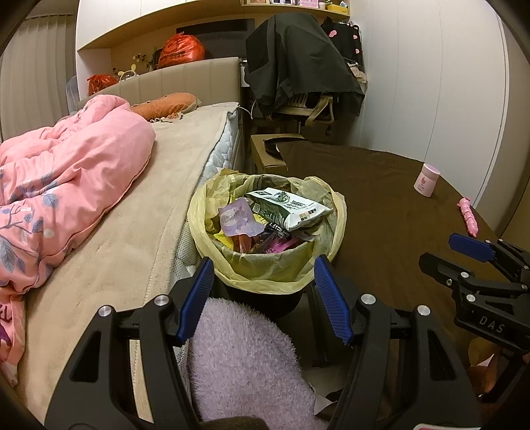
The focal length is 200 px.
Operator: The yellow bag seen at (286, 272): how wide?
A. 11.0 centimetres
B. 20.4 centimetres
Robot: B
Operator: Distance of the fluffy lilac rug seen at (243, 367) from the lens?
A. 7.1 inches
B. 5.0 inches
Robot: A
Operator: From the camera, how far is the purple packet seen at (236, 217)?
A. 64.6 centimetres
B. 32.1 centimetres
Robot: B
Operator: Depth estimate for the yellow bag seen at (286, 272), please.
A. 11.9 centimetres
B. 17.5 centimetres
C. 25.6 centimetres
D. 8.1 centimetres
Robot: C
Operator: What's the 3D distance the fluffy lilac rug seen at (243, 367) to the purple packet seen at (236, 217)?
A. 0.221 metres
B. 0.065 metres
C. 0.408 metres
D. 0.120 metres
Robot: A
